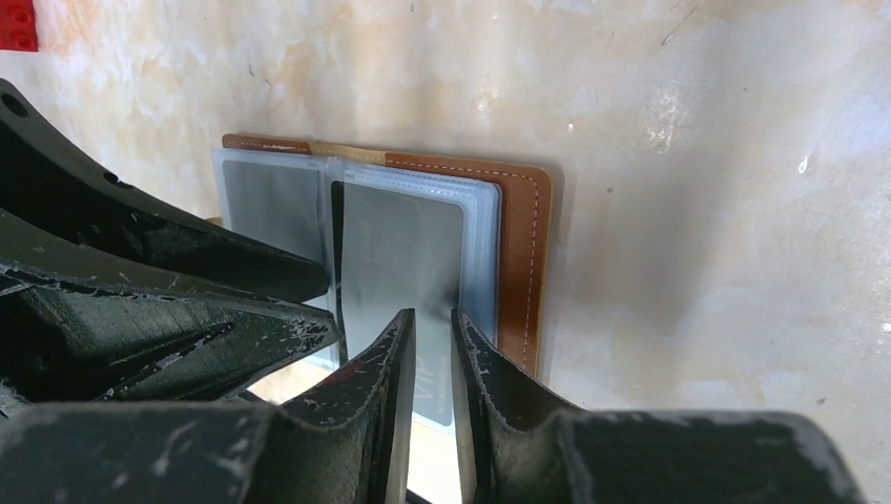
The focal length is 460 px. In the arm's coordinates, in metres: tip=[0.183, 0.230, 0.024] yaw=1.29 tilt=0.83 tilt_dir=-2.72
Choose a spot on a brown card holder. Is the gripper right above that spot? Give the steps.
Brown card holder: pixel (524, 181)
Where the gripper would land: (443, 312)
Offset right in the picture: about 0.026 m
Offset up in the picture: about 0.045 m
Picture right, in the arm's axes = (cos(yaw), sin(yaw)) = (cos(1.29), sin(1.29)) = (0.277, 0.961)
Picture up, in the arm's axes = (-sin(yaw), cos(yaw)) = (-0.961, 0.277)
Move = offset right * picture right + offset up * picture up = 0.026 * (0.277, 0.961) + 0.045 * (-0.961, 0.277) = (-0.036, 0.037) m
New position = tip + move = (0.183, 0.230) + (-0.036, 0.037) = (0.147, 0.267) m
Distance to move = sqrt((-0.036)^2 + 0.037^2) = 0.052 m
Lined up (within 0.02 m)? 0.052 >= 0.02, so no
